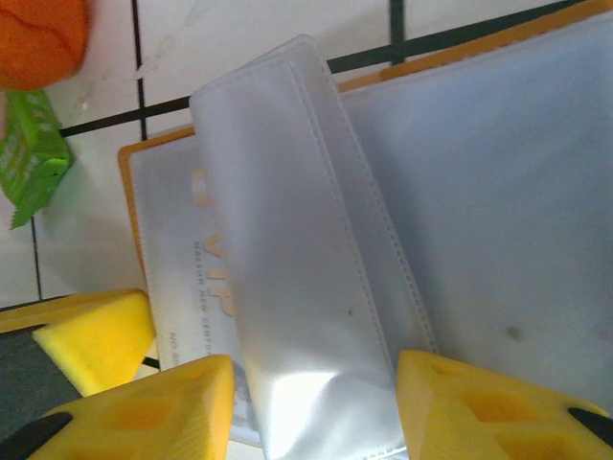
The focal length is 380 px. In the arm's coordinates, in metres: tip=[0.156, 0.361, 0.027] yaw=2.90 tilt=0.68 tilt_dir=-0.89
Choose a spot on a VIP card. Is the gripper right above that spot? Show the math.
VIP card: at (192, 277)
Where the gripper would land: (314, 373)
Error right in the image ≈ -0.046 m
Error up in the image ≈ 0.020 m
Image right, in the arm's axes = (cos(yaw), sin(yaw)) = (cos(2.90), sin(2.90)) = (-0.971, 0.239)
Image up, in the arm's axes = (-sin(yaw), cos(yaw)) = (-0.239, -0.971)
Move = error right * image right + error up * image up = -0.046 * (-0.971, 0.239) + 0.020 * (-0.239, -0.971) = (0.040, -0.030) m
Goal = tip + move = (0.156, 0.361) + (0.040, -0.030) = (0.196, 0.331) m
Length of the move = sqrt(0.040^2 + (-0.030)^2) = 0.050 m
Lined up (within 0.02 m)? 0.050 >= 0.02, so no
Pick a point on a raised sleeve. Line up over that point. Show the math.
Raised sleeve: at (306, 267)
Where the gripper would land: (314, 373)
Error right in the image ≈ 0.001 m
Error up in the image ≈ 0.027 m
Image right, in the arm's axes = (cos(yaw), sin(yaw)) = (cos(2.90), sin(2.90)) = (-0.971, 0.239)
Image up, in the arm's axes = (-sin(yaw), cos(yaw)) = (-0.239, -0.971)
Move = error right * image right + error up * image up = 0.001 * (-0.971, 0.239) + 0.027 * (-0.239, -0.971) = (-0.007, -0.026) m
Goal = tip + move = (0.156, 0.361) + (-0.007, -0.026) = (0.149, 0.335) m
Length of the move = sqrt((-0.007)^2 + (-0.026)^2) = 0.027 m
Lined up before moving (within 0.02 m)? 0.027 >= 0.02, so no
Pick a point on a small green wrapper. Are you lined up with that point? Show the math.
Small green wrapper: at (34, 163)
Where the gripper would land: (314, 373)
Error right in the image ≈ -0.137 m
Error up in the image ≈ 0.062 m
Image right, in the arm's axes = (cos(yaw), sin(yaw)) = (cos(2.90), sin(2.90)) = (-0.971, 0.239)
Image up, in the arm's axes = (-sin(yaw), cos(yaw)) = (-0.239, -0.971)
Move = error right * image right + error up * image up = -0.137 * (-0.971, 0.239) + 0.062 * (-0.239, -0.971) = (0.118, -0.093) m
Goal = tip + move = (0.156, 0.361) + (0.118, -0.093) = (0.274, 0.268) m
Length of the move = sqrt(0.118^2 + (-0.093)^2) = 0.150 m
Lined up (within 0.02 m)? 0.150 >= 0.02, so no
